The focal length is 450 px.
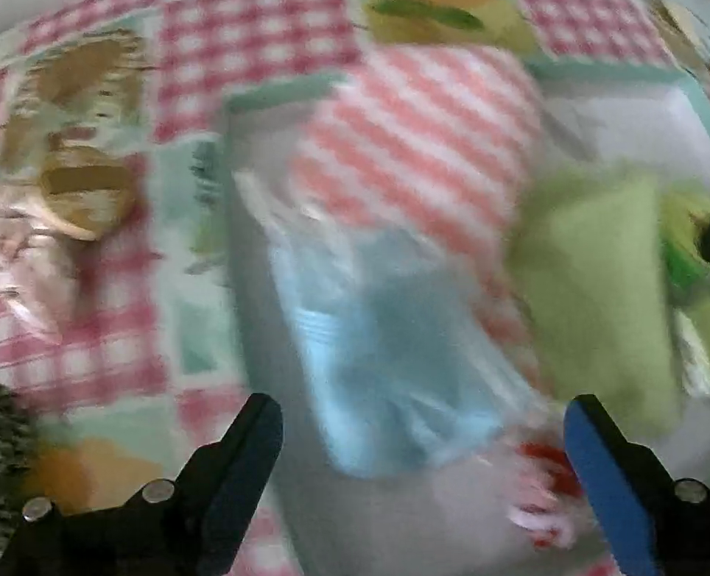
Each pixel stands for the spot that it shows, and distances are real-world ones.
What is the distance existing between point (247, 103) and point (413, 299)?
0.122m

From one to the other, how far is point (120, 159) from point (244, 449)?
185 millimetres

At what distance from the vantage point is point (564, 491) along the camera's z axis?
0.479 ft

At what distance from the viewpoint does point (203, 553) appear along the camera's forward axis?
0.069 m

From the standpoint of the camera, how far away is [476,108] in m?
0.188

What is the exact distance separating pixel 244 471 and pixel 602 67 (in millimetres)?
261

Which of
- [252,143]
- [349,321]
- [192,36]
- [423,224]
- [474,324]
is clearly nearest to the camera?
[349,321]

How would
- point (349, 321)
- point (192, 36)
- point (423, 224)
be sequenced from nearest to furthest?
point (349, 321), point (423, 224), point (192, 36)

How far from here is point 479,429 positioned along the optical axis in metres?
0.147

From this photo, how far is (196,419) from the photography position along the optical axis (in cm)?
17.5

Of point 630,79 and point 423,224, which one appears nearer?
point 423,224

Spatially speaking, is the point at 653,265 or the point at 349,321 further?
the point at 653,265

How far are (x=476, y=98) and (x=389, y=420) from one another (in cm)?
14.6

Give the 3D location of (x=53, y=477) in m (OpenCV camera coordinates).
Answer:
(-0.145, 0.087, 0.164)

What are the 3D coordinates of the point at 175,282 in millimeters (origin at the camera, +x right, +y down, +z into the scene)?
(-81, -2, 192)

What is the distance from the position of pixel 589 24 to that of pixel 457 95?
0.173 m

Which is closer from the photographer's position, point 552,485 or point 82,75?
point 552,485

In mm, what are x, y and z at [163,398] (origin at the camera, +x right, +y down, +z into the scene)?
(-83, 46, 177)

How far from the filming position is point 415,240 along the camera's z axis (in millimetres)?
145

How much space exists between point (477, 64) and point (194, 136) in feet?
0.476

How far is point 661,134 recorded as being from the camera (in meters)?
0.227

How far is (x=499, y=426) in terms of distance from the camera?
14.5 cm

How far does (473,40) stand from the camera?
24.2 centimetres
